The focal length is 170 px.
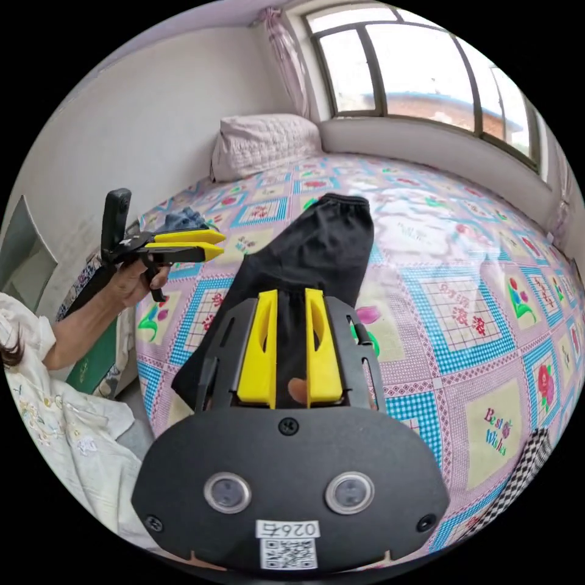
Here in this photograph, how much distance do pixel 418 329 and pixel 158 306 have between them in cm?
74.7

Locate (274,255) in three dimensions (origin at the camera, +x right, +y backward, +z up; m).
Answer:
(-0.048, -0.474, 0.124)

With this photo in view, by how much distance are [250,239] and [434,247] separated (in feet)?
2.019

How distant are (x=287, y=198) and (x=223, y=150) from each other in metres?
1.025

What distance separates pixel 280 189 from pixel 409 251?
0.764 m

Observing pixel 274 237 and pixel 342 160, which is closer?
pixel 274 237

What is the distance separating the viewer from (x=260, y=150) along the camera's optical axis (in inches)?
44.60

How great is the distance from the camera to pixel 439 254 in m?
0.381

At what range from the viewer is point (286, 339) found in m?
0.323

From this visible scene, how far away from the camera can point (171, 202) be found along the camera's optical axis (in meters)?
1.341

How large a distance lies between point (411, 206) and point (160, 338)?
1.019 metres

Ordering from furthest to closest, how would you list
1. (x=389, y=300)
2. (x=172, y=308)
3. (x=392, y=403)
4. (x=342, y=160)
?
(x=342, y=160)
(x=172, y=308)
(x=389, y=300)
(x=392, y=403)

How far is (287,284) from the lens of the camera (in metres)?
0.398

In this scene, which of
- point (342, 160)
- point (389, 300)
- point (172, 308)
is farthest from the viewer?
point (342, 160)

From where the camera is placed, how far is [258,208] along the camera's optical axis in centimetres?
74.6

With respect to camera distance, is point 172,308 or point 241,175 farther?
point 241,175

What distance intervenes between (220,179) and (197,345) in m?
1.646

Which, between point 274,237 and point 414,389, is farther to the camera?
point 274,237

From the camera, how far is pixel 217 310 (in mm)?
416

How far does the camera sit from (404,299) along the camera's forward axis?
0.335m

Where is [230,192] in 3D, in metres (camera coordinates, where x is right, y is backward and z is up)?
(-0.443, -1.061, 0.774)

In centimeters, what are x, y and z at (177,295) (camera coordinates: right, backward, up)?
(-38.2, -49.7, 1.1)

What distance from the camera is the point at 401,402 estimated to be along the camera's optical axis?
22.3cm
